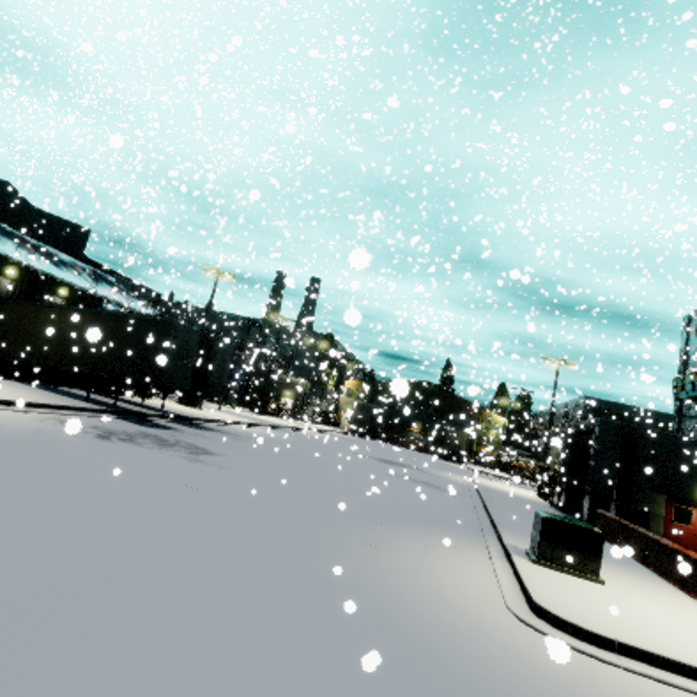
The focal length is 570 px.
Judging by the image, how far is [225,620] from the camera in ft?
21.6

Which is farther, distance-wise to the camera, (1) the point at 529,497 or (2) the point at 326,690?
(1) the point at 529,497

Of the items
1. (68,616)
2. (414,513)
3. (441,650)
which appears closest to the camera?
(68,616)

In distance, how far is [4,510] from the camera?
796 cm

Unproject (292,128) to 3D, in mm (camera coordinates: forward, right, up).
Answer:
(8554, -907, 3519)

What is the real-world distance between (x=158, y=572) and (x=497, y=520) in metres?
15.5

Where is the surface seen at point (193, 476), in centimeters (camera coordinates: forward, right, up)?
(1482, -407, -321)

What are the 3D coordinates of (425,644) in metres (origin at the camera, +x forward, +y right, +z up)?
(7.70, 0.88, -3.59)

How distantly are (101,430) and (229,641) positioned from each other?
14273 mm

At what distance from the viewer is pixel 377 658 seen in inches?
257

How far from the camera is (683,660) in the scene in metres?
9.38

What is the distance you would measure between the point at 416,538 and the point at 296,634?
8518mm

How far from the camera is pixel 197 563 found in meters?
8.18

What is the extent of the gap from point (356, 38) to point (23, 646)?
22.1ft

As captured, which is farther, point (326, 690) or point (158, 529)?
point (158, 529)

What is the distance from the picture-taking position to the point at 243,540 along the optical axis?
33.1 ft

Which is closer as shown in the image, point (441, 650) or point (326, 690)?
point (326, 690)

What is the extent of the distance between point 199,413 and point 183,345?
12.8 m

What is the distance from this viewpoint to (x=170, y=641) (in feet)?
18.7

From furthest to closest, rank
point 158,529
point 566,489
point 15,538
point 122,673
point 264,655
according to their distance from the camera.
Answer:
point 566,489, point 158,529, point 15,538, point 264,655, point 122,673

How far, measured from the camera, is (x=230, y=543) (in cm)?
964

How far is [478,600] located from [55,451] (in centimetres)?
951

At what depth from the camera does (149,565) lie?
7.54 metres
